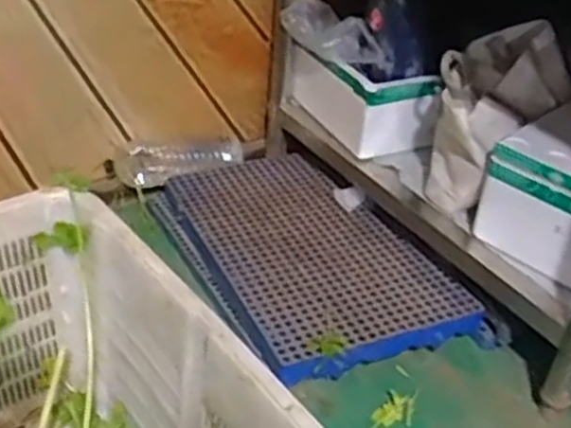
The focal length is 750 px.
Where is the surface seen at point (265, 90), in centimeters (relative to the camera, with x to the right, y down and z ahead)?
(-4.7, -29.0, 177.4)

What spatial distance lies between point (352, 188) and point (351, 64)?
264 mm

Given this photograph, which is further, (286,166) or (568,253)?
(286,166)

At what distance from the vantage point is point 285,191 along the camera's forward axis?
5.528 feet

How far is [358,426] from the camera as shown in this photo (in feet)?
4.013

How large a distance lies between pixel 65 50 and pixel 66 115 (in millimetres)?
143

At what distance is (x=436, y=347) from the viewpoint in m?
1.375

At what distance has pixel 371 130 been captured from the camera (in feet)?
4.980

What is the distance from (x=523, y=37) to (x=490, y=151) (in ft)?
0.938

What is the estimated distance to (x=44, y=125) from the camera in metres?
1.646

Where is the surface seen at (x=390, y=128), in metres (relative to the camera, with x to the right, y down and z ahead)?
(0.212, -0.173, 1.534)

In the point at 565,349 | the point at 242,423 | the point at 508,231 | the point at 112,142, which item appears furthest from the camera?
the point at 112,142

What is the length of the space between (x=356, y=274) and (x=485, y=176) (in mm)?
304

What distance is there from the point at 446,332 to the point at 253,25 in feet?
2.652

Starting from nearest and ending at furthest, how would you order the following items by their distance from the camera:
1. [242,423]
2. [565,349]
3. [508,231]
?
[242,423] → [565,349] → [508,231]

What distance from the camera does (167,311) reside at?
91.4 cm

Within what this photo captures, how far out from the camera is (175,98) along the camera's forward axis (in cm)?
170.2

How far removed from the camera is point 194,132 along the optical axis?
176.7 cm

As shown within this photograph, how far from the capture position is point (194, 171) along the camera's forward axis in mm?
1681

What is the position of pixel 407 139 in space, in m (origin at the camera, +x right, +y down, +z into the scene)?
(0.251, -0.153, 1.565)

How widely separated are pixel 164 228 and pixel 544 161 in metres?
0.766

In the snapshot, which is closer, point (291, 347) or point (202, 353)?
point (202, 353)
